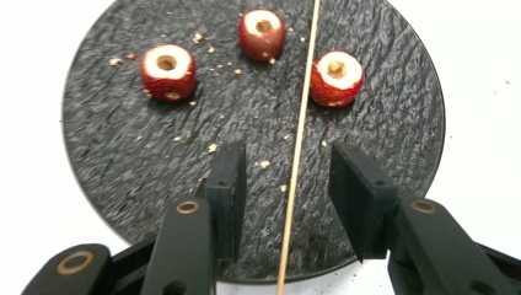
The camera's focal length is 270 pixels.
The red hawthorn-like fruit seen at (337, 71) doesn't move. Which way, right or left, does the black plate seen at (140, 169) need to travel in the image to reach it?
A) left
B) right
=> B
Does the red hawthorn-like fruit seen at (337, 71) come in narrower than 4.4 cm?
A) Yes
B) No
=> A
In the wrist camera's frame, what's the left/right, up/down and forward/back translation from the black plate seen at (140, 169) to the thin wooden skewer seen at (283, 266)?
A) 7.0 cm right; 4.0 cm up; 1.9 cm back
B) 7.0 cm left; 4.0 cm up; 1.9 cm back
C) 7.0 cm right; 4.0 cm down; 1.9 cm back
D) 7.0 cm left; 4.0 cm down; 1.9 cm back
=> C
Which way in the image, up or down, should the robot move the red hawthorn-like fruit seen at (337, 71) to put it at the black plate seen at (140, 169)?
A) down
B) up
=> A
